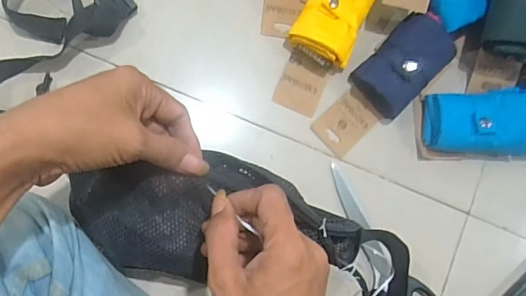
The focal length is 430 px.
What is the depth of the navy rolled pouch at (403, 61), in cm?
42.9
